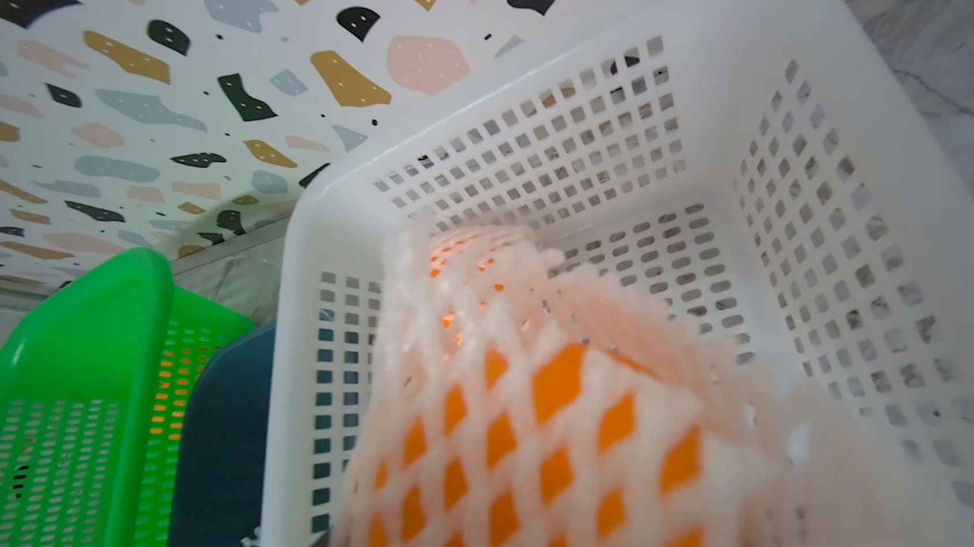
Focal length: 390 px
Would the hand remain short of the white basket at (705, 142) following a 30 cm forward move along its axis? Write 1 for yes and 0 for no.
Answer:
0
Left or right: which way must the jaws travel to line up with the white basket at (705, 142)?
Answer:
right
